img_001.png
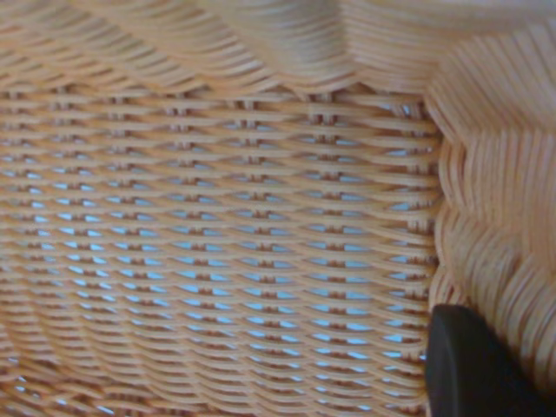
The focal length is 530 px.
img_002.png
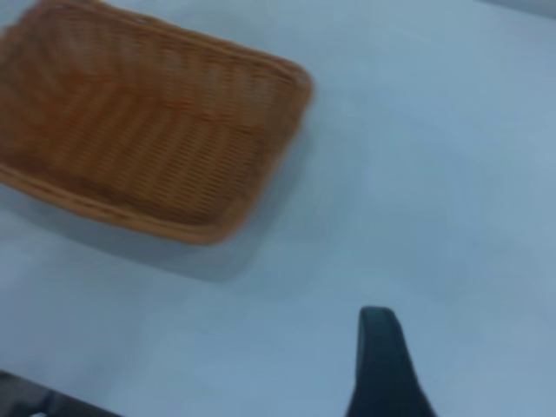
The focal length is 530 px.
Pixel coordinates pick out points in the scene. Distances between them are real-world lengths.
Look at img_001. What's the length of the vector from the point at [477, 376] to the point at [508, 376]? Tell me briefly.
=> Roughly 0.6 cm.
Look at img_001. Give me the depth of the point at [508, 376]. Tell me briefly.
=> Somewhere near 9.4 cm.
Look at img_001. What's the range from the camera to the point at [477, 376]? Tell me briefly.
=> I'd say 9.4 cm.
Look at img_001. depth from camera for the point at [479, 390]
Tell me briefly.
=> The camera is 8.9 cm from the point at [479, 390].
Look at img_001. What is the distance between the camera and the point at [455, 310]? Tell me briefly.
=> The camera is 12.0 cm from the point at [455, 310].
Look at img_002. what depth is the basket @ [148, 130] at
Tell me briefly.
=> Its depth is about 54.4 cm.
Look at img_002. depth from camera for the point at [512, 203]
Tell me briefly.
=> 51.5 cm, roughly.
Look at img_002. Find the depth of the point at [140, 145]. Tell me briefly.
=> Looks like 53.7 cm.
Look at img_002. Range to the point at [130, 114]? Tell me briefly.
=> 55.3 cm from the camera.
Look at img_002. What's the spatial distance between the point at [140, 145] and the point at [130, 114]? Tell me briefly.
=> That's roughly 4.0 cm.
